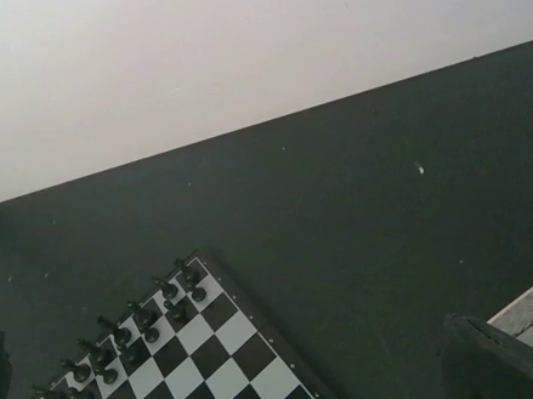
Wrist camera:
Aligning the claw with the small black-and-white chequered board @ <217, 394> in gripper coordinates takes 0.1 centimetres right and 27.2 centimetres down.
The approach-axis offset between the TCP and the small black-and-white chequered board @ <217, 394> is 21.2 centimetres.
